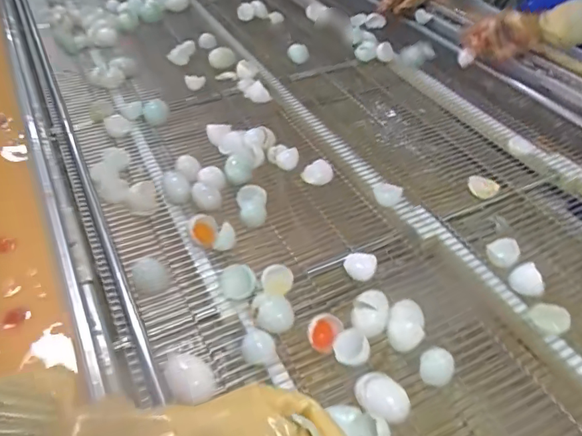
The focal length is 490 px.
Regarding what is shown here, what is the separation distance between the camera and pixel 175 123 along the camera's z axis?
38.41 inches

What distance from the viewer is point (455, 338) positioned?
0.629m

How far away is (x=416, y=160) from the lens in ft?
3.821

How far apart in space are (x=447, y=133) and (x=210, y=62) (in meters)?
0.559

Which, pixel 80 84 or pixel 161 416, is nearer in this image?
pixel 161 416

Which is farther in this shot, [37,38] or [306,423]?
[37,38]

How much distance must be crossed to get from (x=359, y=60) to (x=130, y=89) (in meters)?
0.528

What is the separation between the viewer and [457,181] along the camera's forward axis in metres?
1.050

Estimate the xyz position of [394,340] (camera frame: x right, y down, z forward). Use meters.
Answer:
(0.125, 0.149, 0.597)

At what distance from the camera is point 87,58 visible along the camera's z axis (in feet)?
3.741

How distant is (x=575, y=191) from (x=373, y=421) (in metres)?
0.607

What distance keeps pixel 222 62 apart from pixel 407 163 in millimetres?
484

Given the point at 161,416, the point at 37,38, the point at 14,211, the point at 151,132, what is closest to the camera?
the point at 161,416

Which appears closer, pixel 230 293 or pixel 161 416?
pixel 161 416

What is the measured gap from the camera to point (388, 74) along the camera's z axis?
1.210 m

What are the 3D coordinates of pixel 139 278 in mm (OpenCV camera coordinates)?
(-202, 81, 659)

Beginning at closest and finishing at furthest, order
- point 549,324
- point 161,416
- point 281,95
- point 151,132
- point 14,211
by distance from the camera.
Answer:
point 161,416 < point 549,324 < point 151,132 < point 281,95 < point 14,211

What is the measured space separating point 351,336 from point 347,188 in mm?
299

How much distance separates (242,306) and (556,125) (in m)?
0.757

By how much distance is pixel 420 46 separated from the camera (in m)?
1.122

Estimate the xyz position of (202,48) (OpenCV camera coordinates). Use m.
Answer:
(-0.200, -0.382, 1.113)

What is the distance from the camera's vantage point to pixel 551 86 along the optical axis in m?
1.007

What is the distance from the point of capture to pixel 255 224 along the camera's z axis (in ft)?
2.591
